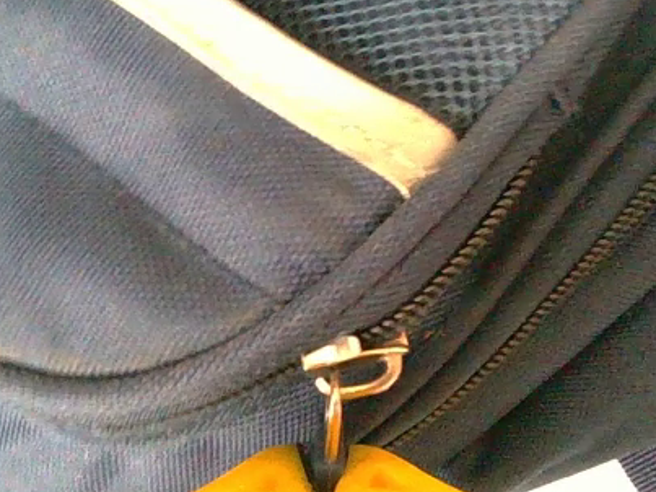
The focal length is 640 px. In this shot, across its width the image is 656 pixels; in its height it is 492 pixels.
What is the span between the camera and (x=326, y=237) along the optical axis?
7.8 centimetres

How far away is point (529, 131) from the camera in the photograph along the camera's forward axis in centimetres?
8.1

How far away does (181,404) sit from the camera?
8.1cm

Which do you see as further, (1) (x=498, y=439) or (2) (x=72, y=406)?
(1) (x=498, y=439)

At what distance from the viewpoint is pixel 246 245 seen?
0.080 meters

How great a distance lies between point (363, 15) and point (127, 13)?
1.25 inches

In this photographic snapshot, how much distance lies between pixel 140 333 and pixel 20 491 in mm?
44

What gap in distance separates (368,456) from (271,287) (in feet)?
0.093

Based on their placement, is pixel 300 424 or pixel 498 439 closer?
pixel 300 424

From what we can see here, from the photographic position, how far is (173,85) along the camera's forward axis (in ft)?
0.272

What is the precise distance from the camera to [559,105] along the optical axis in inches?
3.11

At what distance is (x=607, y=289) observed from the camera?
0.372 feet

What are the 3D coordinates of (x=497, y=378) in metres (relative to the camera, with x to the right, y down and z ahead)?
(0.030, 0.023, 0.113)

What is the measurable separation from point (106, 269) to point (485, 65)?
0.055m

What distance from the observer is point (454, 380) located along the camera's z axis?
0.347ft

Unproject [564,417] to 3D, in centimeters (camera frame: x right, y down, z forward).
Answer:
(4.6, 3.4, 12.6)

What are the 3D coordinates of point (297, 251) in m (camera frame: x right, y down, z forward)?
(-0.004, 0.001, 0.078)

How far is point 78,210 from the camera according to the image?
0.283ft

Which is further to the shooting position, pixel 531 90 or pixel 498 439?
pixel 498 439

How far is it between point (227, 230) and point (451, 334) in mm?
38

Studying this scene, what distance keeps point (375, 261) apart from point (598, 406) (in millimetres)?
74
